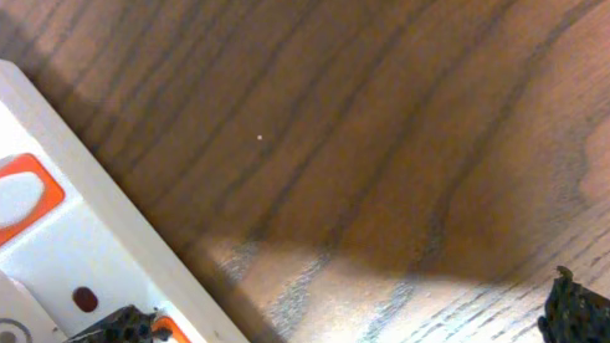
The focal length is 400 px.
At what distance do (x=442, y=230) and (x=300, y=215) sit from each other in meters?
0.04

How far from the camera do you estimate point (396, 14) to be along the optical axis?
10.6cm

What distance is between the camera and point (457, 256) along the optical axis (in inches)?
4.24

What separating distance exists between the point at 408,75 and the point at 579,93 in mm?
44

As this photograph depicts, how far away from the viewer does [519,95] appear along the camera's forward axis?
0.334 feet

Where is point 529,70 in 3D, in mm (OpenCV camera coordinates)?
(58, -26, 101)

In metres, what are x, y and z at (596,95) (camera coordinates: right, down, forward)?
(0.075, -0.020, 0.099)

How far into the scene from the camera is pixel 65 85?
4.84 inches

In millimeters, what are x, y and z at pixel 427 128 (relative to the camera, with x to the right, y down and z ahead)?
(33, -11, 107)

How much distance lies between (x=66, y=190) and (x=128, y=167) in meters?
0.02

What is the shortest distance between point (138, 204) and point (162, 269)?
23 mm

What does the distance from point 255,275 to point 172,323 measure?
0.03 m

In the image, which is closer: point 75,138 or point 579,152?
point 579,152

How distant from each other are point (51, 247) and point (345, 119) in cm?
8.1

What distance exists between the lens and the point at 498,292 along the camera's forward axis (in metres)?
0.11

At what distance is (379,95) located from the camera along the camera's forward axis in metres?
0.11

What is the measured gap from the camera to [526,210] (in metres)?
0.10

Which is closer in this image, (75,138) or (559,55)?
(559,55)

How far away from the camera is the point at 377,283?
112mm

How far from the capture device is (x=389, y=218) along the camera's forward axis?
0.11 meters
